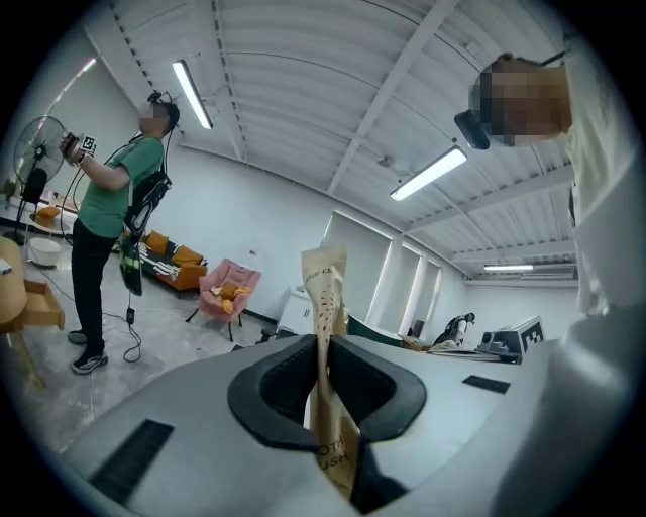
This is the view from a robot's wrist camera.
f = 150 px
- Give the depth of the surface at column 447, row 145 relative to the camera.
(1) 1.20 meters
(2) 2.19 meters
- 1
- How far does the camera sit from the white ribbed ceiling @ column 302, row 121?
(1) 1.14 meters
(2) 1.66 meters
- 2
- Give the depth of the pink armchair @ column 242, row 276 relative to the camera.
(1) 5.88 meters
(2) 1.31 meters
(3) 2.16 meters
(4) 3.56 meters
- 3
